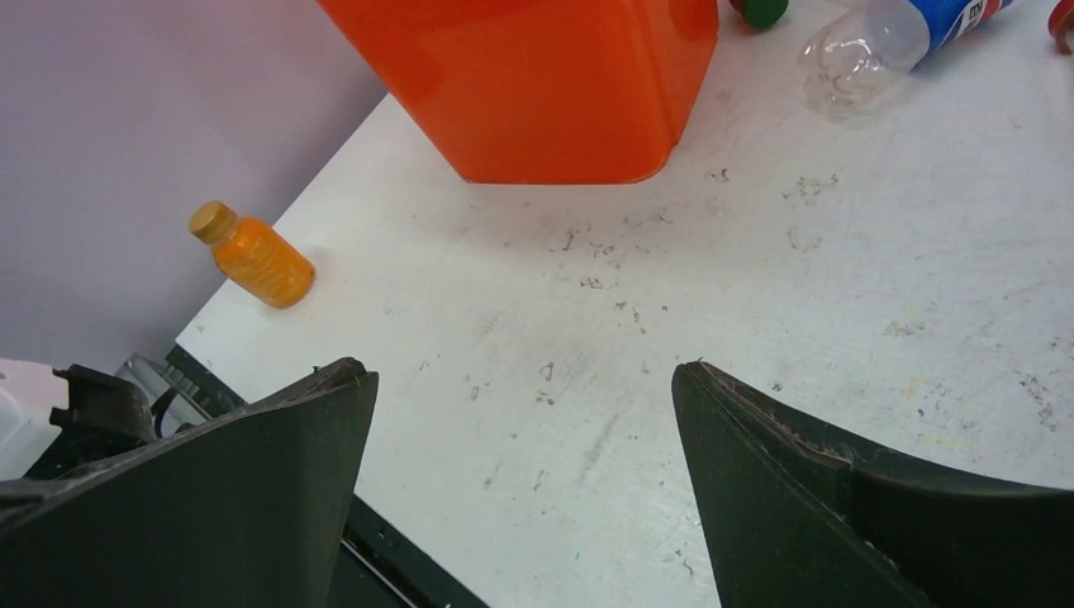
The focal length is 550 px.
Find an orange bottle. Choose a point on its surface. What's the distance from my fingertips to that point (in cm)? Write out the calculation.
Where the fingertips would meet: pixel (522, 370), depth ≈ 14.9 cm
Orange bottle: pixel (259, 260), depth ≈ 53.5 cm
Ahead = object depth - fingertip depth = 53.5 - 14.9 = 38.6 cm
Right of the fingertips ≈ -26.5 cm
Down from the fingertips ≈ -6.0 cm
Distance = √(ahead² + right² + down²) = √(38.6² + (-26.5)² + (-6.0)²) = 47.2 cm
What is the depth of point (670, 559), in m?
0.30
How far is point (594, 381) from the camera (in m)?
0.38
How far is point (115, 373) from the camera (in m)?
0.63
